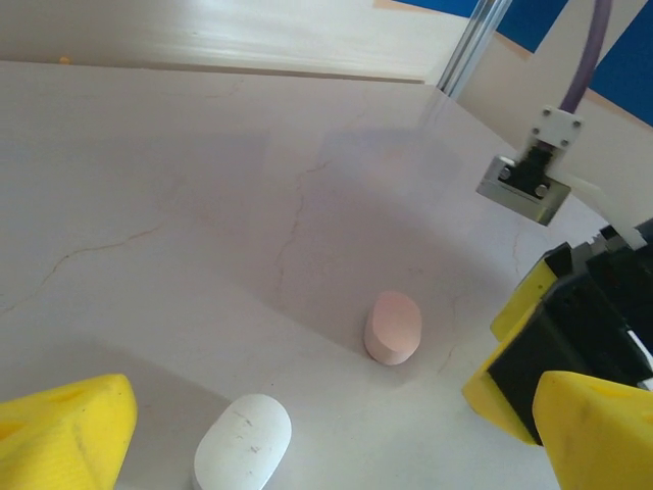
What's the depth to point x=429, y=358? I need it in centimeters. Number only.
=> 32.0
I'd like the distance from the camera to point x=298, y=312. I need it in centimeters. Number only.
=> 31.2
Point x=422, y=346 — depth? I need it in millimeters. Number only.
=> 328
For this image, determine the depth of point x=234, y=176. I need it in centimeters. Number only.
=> 40.7
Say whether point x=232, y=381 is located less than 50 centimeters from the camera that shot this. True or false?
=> true
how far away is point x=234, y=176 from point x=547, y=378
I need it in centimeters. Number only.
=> 36.2
